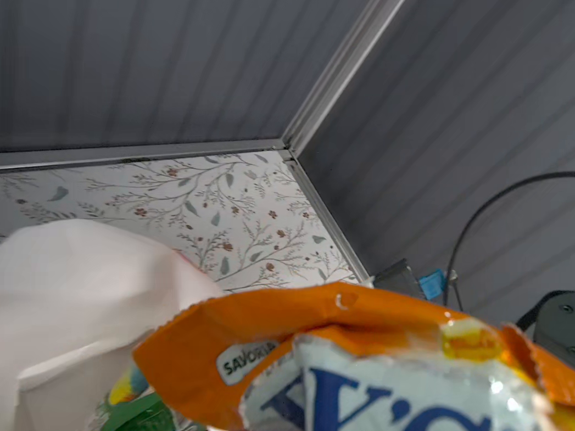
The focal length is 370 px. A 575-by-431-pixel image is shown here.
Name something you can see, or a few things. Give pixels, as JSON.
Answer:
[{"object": "orange snack packet", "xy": [313, 336]}]

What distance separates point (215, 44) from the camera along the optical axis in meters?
0.593

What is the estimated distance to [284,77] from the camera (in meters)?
0.717

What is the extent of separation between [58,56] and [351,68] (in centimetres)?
44.8

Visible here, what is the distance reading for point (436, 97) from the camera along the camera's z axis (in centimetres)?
61.3

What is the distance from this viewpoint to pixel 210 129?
746 millimetres

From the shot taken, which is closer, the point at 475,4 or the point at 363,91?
the point at 475,4

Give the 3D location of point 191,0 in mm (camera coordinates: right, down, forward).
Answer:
(-111, -252, 521)

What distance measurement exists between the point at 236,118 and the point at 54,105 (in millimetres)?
275

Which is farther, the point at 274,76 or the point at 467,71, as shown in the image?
the point at 274,76

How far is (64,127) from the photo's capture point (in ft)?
1.984

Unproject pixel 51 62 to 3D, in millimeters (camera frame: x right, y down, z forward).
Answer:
(-260, -164, 520)

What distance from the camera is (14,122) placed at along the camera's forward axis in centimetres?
56.6

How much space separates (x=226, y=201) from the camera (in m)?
0.687

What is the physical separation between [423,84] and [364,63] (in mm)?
135

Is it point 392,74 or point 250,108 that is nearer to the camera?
point 392,74

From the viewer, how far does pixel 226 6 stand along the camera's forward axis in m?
0.548

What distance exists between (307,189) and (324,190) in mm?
41
